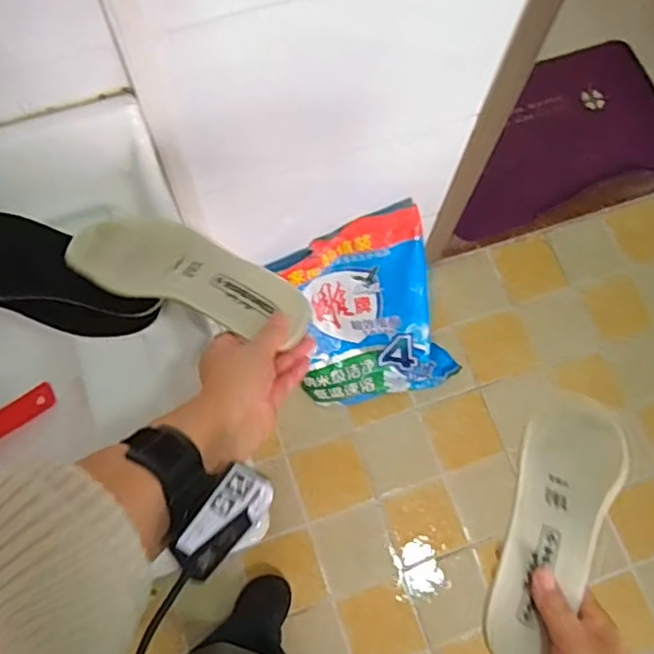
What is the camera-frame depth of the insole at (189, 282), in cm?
61.4
